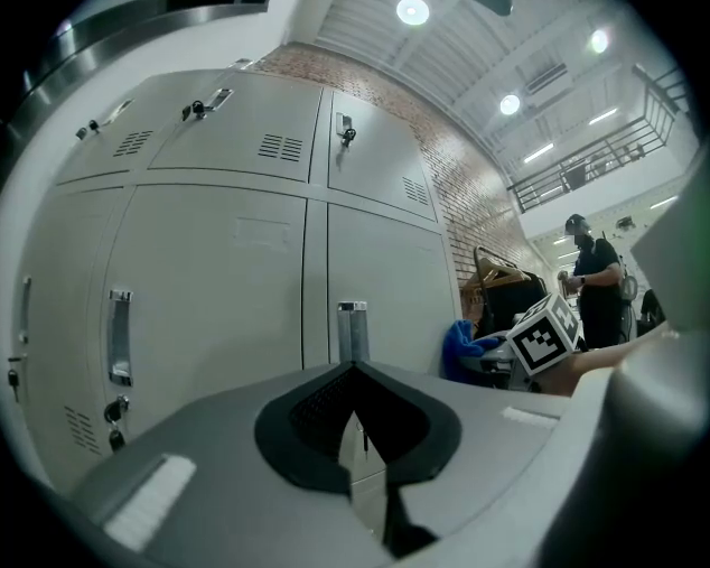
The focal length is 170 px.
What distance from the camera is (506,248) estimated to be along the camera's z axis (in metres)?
2.106

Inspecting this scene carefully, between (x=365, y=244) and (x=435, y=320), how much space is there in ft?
0.598

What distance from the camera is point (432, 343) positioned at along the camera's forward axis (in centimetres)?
27.1

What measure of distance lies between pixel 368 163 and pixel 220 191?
27.8cm

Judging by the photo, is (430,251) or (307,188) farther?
(430,251)

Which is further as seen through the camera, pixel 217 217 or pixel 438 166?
pixel 438 166

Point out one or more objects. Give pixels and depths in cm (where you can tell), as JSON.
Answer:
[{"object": "blue cloth", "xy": [460, 348], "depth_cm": 24.0}, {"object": "person", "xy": [594, 282]}, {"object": "door handle", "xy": [353, 331], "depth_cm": 21.3}]

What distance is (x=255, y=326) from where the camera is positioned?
0.543ft

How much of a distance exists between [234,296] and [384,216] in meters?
0.257

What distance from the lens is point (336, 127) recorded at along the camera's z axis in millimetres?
294

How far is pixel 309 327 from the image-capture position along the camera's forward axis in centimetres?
19.1

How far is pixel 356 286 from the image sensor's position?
230mm

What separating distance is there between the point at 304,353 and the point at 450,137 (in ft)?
13.887

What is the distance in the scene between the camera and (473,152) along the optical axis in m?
2.777

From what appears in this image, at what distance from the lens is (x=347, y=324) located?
21.2cm

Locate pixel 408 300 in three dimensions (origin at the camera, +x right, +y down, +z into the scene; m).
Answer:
(0.086, 0.027, 0.265)

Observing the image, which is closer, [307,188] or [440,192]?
[307,188]

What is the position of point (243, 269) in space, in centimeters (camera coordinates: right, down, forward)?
(-12.6, -1.6, 17.1)
